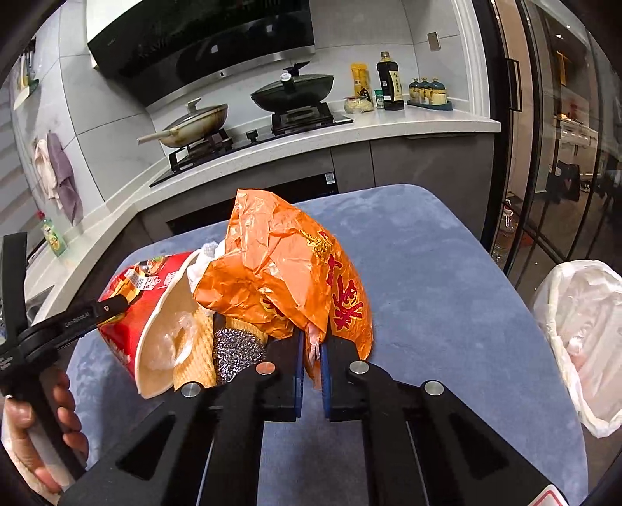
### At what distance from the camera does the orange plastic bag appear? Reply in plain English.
Looks like 106 mm.

